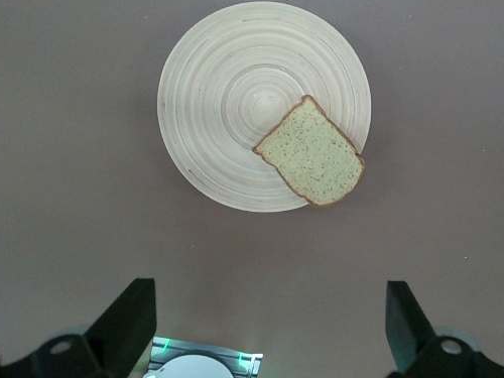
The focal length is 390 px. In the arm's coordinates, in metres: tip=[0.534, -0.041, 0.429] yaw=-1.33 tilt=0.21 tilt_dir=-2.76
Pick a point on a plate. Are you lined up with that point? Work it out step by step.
Plate: at (235, 75)
Going straight down, the gripper lands at: (280, 97)
Offset right in the picture: about -0.064 m
Offset up in the picture: about 0.035 m
Picture right, in the arm's axes = (cos(yaw), sin(yaw)) = (cos(-1.33), sin(-1.33)) = (0.238, -0.971)
Picture up, in the arm's axes = (-sin(yaw), cos(yaw)) = (0.971, 0.238)
Move = offset right * picture right + offset up * picture up = -0.064 * (0.238, -0.971) + 0.035 * (0.971, 0.238) = (0.019, 0.070) m
Goal = tip + move = (0.534, -0.041) + (0.019, 0.070) = (0.553, 0.029) m
Length of the move = sqrt(0.019^2 + 0.070^2) = 0.073 m
Lined up (within 0.02 m)? 0.073 >= 0.02, so no
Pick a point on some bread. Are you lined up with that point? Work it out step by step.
Bread: at (308, 150)
Going straight down, the gripper lands at: (280, 97)
Offset right in the picture: about 0.038 m
Offset up in the picture: about -0.070 m
Picture right, in the arm's axes = (cos(yaw), sin(yaw)) = (cos(-1.33), sin(-1.33)) = (0.238, -0.971)
Picture up, in the arm's axes = (-sin(yaw), cos(yaw)) = (0.971, 0.238)
Move = offset right * picture right + offset up * picture up = 0.038 * (0.238, -0.971) + (-0.070) * (0.971, 0.238) = (-0.059, -0.054) m
Goal = tip + move = (0.534, -0.041) + (-0.059, -0.054) = (0.475, -0.095) m
Length of the move = sqrt((-0.059)^2 + (-0.054)^2) = 0.080 m
Lined up (within 0.02 m)? 0.080 >= 0.02, so no
